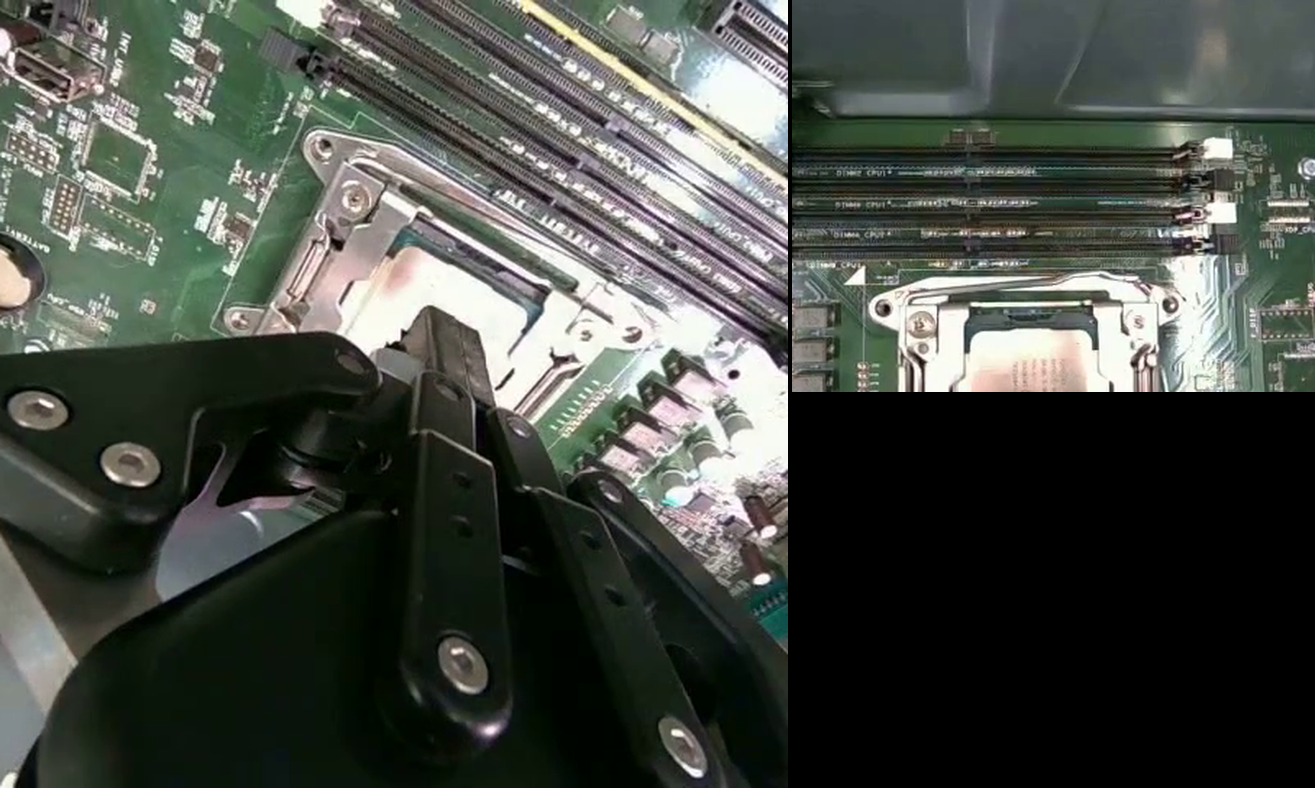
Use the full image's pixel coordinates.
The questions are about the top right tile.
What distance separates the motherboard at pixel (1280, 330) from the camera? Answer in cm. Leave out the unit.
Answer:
20.1
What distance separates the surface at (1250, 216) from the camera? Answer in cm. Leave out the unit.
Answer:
20.5
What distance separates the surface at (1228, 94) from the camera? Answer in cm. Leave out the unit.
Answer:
18.5
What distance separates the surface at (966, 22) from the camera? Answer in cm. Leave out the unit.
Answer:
13.0
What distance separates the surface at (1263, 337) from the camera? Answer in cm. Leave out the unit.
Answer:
19.9
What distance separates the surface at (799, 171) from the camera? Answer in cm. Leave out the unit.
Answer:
18.3
